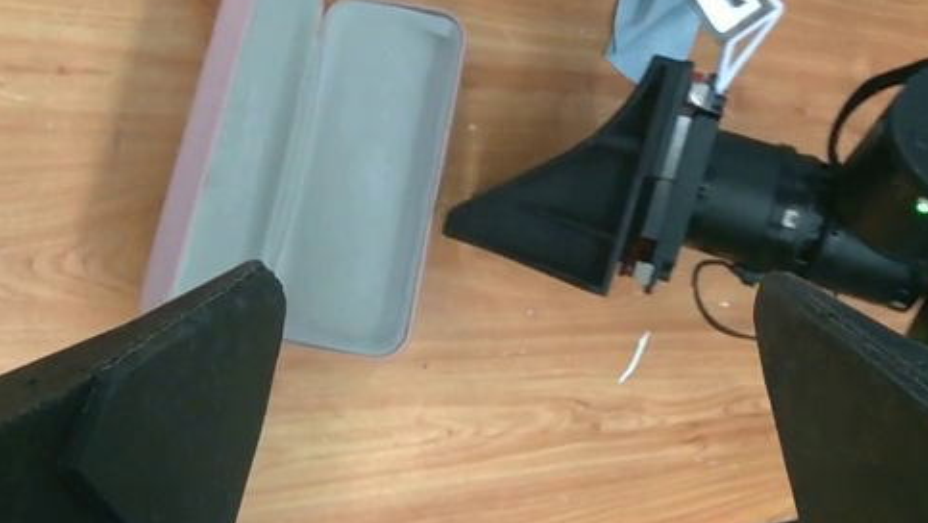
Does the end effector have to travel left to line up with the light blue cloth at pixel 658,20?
no
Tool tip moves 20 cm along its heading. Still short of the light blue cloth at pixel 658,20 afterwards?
yes
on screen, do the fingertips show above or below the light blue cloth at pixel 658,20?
below
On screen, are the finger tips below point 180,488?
no
